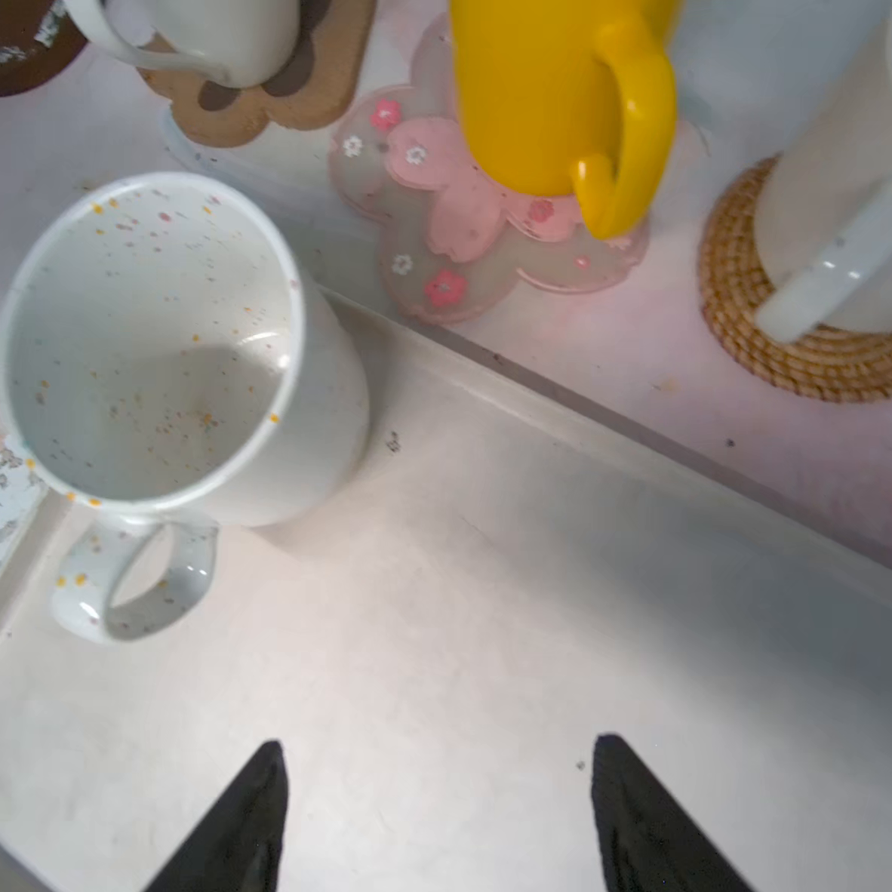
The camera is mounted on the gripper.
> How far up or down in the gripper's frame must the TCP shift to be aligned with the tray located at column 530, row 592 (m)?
0.048 meters down
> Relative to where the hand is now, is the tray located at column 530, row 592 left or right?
Right
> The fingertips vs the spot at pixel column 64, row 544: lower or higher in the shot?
Lower
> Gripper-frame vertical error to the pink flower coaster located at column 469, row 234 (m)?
0.073 meters up
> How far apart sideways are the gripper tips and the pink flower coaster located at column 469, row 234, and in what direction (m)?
0.017 meters right
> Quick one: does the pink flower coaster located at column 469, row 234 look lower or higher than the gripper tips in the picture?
Higher
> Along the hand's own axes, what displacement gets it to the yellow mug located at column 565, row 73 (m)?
0.041 meters right, then 0.120 meters up, then 0.132 meters forward
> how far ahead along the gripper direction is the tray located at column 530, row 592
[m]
0.104 meters
